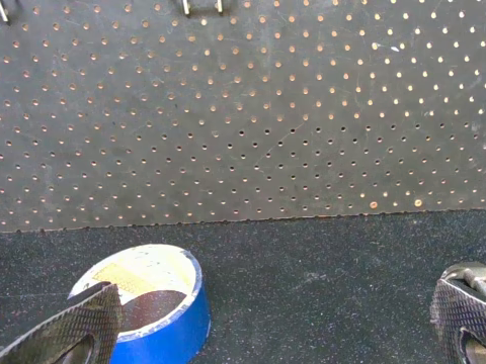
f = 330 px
<question>What lateral offset do the fingertips have to make up to be aligned with the tape roll? (Unit: millimetres) Reply in plain English.</question>
<answer>Just about 110 mm to the left.</answer>
<question>What distance is the hammer from the robot's fingertips? (Unit: millimetres) Reply in plain English.</question>
<answer>Close to 257 mm.</answer>
<question>Tool tip moves 66 mm along its heading. Still short of the tape roll afterwards? Answer yes or no.</question>
<answer>Yes.</answer>
